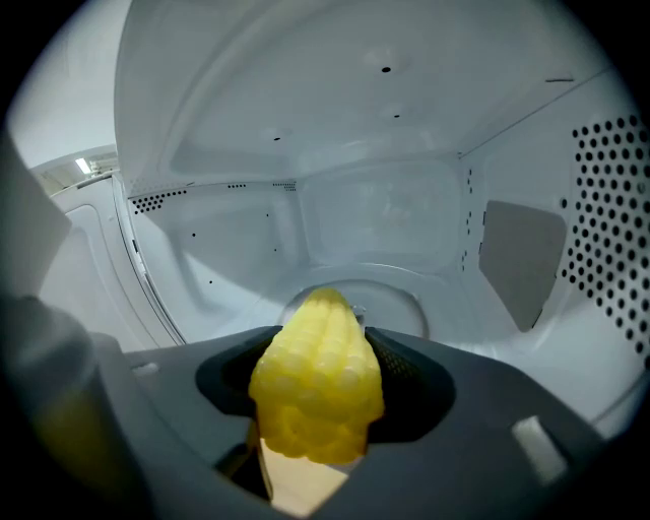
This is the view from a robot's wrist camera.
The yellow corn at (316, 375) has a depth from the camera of 59 mm.
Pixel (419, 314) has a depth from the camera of 151 mm.
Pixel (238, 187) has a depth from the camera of 186 mm.
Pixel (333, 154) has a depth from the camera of 190 mm.
